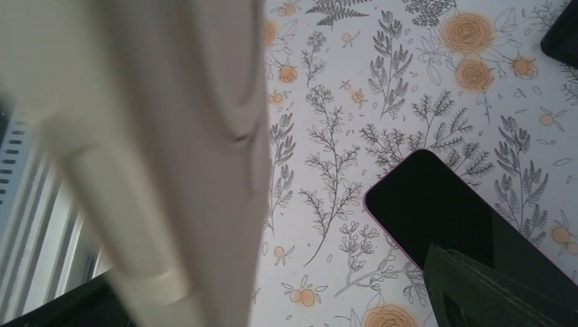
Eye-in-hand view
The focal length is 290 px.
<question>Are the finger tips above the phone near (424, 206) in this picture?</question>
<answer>No.</answer>
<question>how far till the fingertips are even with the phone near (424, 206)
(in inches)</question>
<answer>Estimated 4.8 inches.</answer>
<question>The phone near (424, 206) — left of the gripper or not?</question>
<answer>No.</answer>
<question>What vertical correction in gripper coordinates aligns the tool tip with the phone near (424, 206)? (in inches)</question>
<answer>You'd move 2.1 inches down.</answer>
